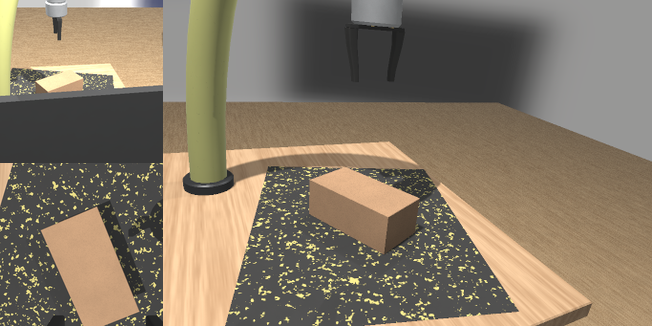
**Give me the range from the camera to the box at <90, 269>.**
0.342 m.

**Depth check: is point <140, 249> in front of point <77, 222> from the camera's point of view? True or false?**
False.

**Could you check if point <80, 280> is closer to the camera than 0.6 m? True or false?**
True.

**what is distance of point <9, 302> to the camera**
0.427 m.

**Guess how far point <41, 295> is from the lens.**
0.424 m.

**How much is the distance from the box at <90, 269> to point <9, 302>?**
0.188 m.

